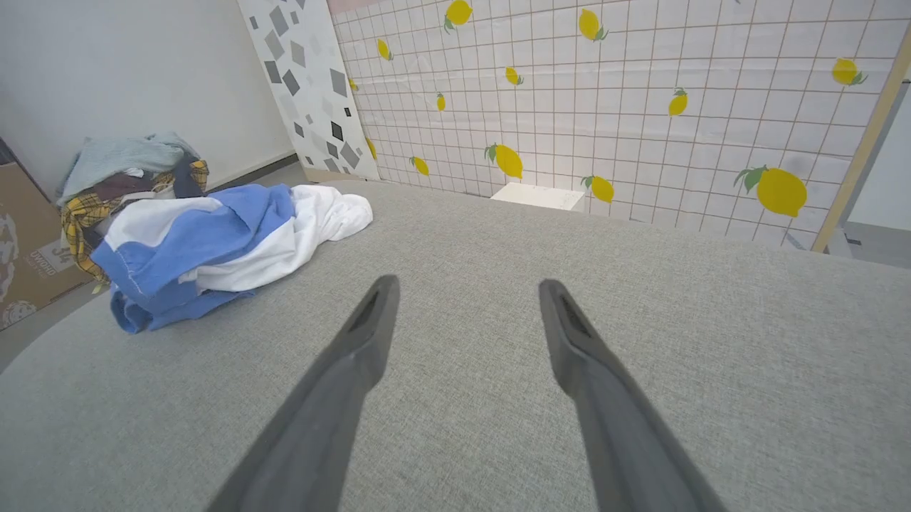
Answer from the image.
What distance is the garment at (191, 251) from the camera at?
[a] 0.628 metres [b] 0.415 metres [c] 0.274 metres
[c] 0.274 metres
